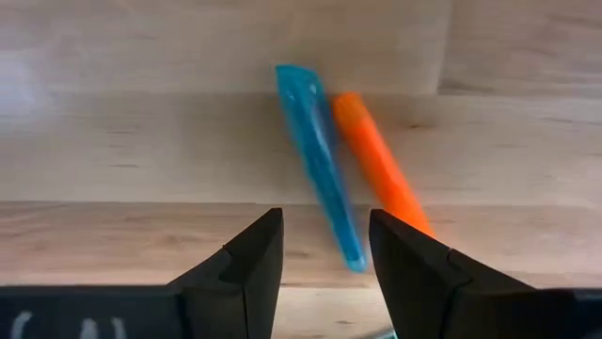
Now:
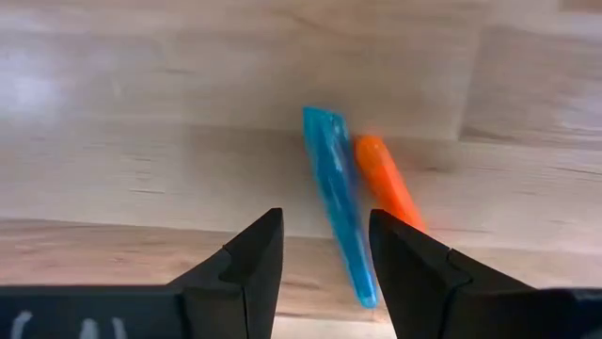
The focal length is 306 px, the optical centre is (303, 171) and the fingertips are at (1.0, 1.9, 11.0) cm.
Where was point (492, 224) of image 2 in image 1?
[478, 181]
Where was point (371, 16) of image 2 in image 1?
out of view
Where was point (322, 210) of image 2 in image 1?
[304, 174]
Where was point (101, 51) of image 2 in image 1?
[64, 17]
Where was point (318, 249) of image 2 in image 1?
[303, 215]
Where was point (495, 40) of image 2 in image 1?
out of view
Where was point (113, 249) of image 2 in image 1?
[99, 227]
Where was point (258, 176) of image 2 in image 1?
[237, 142]
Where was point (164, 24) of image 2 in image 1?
out of view
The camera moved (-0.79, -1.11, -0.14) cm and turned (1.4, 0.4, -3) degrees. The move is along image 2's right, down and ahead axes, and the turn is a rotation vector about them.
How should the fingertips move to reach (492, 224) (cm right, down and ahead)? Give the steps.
Same point in image 1: (478, 181)
Lens distortion: small
With the camera's turn undone = (478, 181) rotated by (-1.4, -0.4, 3) degrees = (474, 198)
Disparity in y = 198 − 224 = -26 px
Pixels from centre = 198 − 171 = 27 px
Depth = (focal length × move down − pixels from centre × move ahead) ÷ disparity = (306 × (-1.11) − 27 × (-0.14)) ÷ (-26) = (-339.66 − (-3.78)) ÷ (-26) = -335.88 ÷ (-26) = 12.9 cm
Right of the camera = (x − centre x) × depth ÷ focal length = (492 − 303) × 12.9 ÷ 306 = 8.0 cm
Down from the camera = (y − centre y) × depth ÷ focal length = (224 − 171) × 12.9 ÷ 306 = 2.2 cm
Offset = (right, down, depth) − fingertips = (8.0, 2.2, 12.9) − (1.0, 1.9, 11.0) = (7.0, 0.3, 1.9) cm
Between the fingers? no
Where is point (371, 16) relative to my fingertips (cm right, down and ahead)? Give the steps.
Same point in image 1: out of view, so can't triangulate
Depth by eye ≈ 9.6 cm
Right of the camera = (x − centre x) × depth ÷ focal length = (371 − 303) × 9.6 ÷ 306 = 2.1 cm
Down from the camera = (y − centre y) × depth ÷ focal length = (16 − 171) × 9.6 ÷ 306 = -4.9 cm
Offset = (right, down, depth) − fingertips = (2.1, -4.9, 9.6) − (1.0, 1.9, 11.0) = (1.1, -6.8, -1.4) cm
Between the fingers? no
